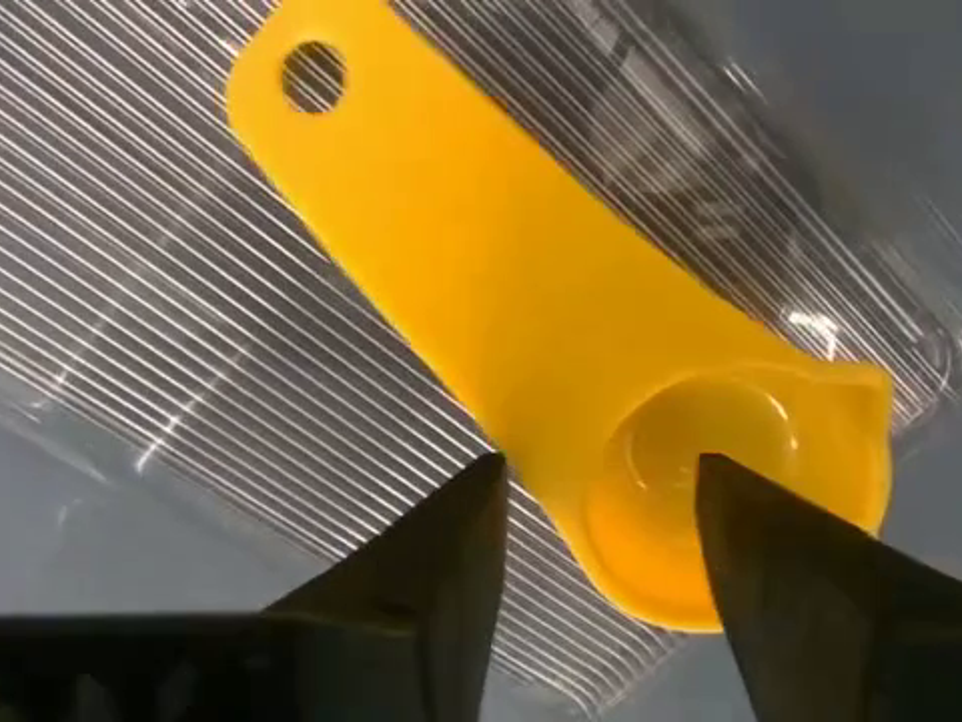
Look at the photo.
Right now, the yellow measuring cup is 2.0 centimetres from the gripper tips.
